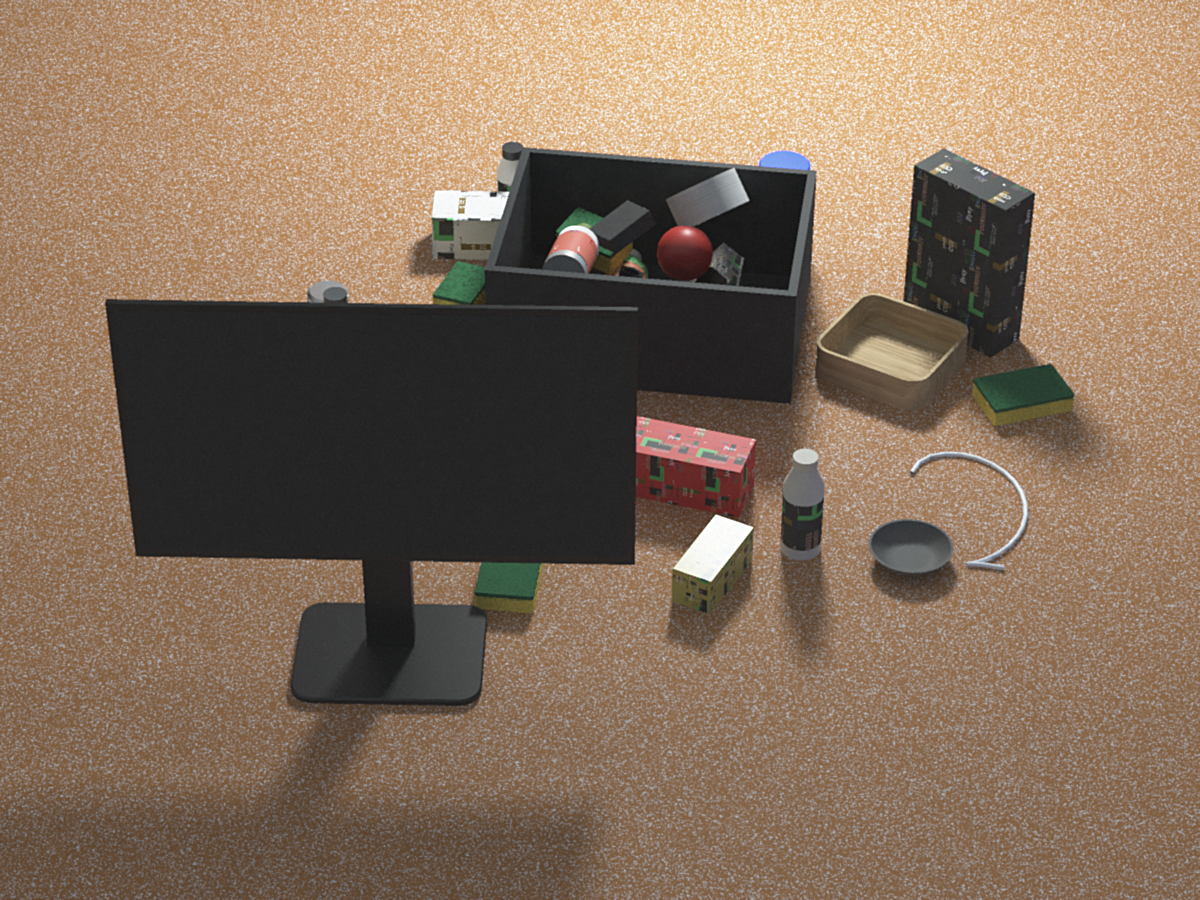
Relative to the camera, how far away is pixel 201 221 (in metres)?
4.17

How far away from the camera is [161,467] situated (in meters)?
3.27

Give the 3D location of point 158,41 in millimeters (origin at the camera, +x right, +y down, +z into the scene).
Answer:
(-684, -633, 4572)

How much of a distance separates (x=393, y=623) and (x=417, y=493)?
0.20 metres

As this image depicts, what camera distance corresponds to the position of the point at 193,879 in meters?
3.16

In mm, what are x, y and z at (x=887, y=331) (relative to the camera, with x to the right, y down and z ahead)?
(386, -159, 3957)

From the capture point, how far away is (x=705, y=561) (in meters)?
3.50

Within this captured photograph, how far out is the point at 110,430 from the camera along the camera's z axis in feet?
12.41

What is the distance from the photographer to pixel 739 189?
391.0 centimetres

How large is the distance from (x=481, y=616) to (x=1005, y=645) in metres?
0.62

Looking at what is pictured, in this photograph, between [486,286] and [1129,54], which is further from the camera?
[1129,54]

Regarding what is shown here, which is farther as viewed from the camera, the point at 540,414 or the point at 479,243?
the point at 479,243

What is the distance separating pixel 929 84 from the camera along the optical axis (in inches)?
176.17

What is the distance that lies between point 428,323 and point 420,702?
48.0 cm

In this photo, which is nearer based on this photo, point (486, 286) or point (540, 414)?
point (540, 414)

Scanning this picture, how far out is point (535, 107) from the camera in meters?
4.42

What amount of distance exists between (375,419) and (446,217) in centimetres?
88.5
